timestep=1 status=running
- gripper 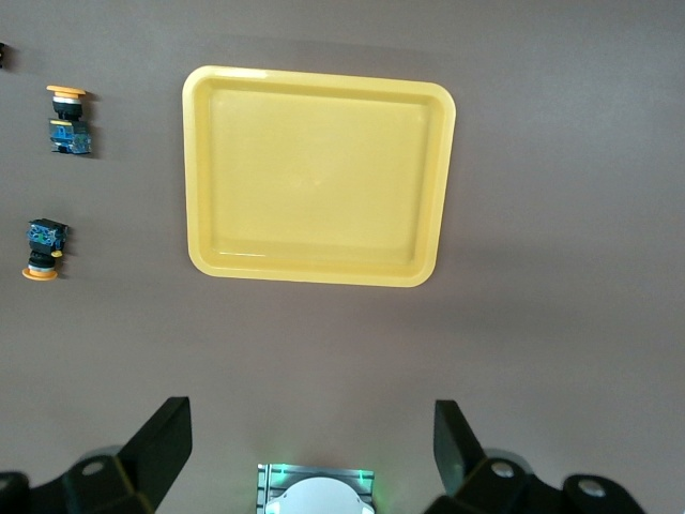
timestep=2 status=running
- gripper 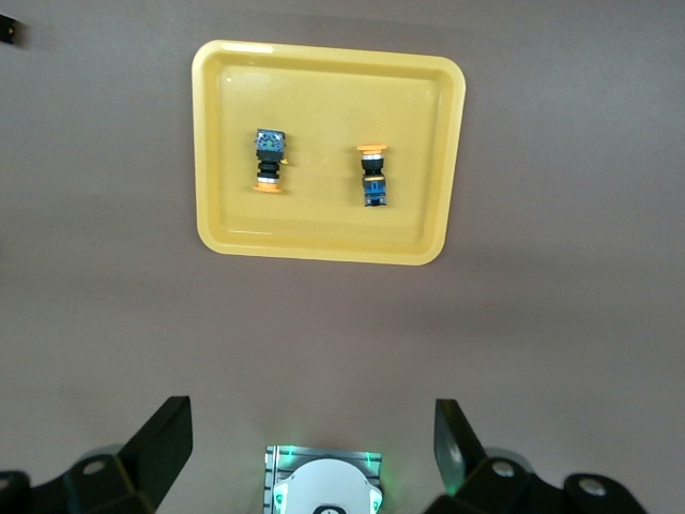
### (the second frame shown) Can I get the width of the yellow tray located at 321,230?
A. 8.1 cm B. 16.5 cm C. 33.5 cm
C

